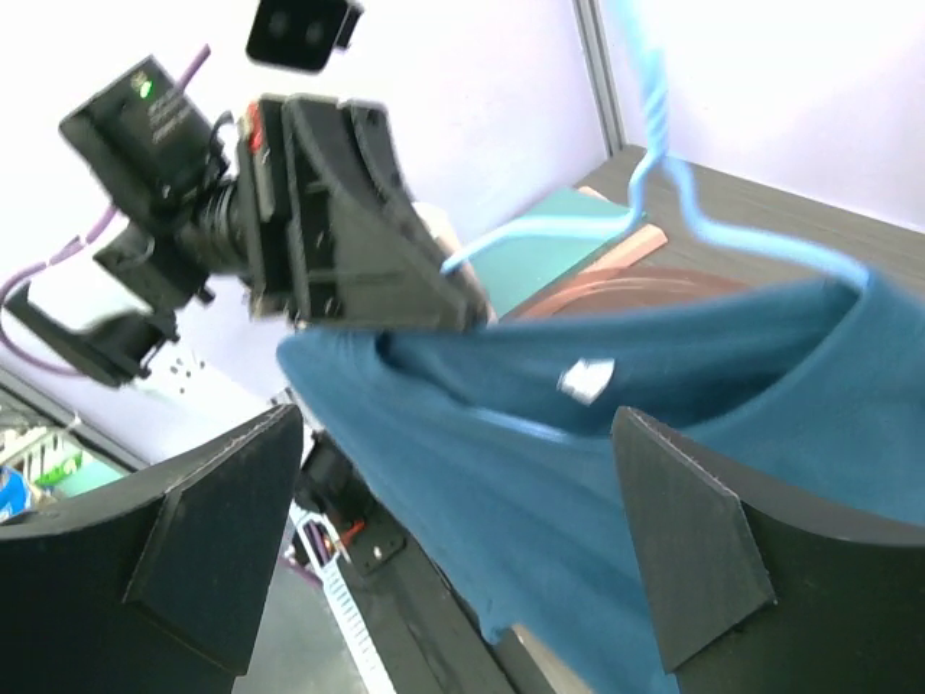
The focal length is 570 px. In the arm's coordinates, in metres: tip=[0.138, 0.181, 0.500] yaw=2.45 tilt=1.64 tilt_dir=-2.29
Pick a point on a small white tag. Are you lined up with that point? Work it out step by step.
Small white tag: at (586, 380)
Going straight down, the gripper lands: below the image
Offset right in the image: about 0.029 m
Offset up in the image: about 0.050 m
Image right, in the arm's axes = (cos(yaw), sin(yaw)) = (cos(2.45), sin(2.45)) = (-0.770, 0.638)
Image up, in the arm's axes = (-sin(yaw), cos(yaw)) = (-0.638, -0.770)
Move = offset right * image right + offset up * image up = 0.029 * (-0.770, 0.638) + 0.050 * (-0.638, -0.770) = (-0.054, -0.020) m
New position = tip + move = (0.138, 0.181) + (-0.054, -0.020) = (0.084, 0.161) m
Distance to move = sqrt((-0.054)^2 + (-0.020)^2) = 0.058 m
Lined up (within 0.02 m)? 0.058 >= 0.02, so no
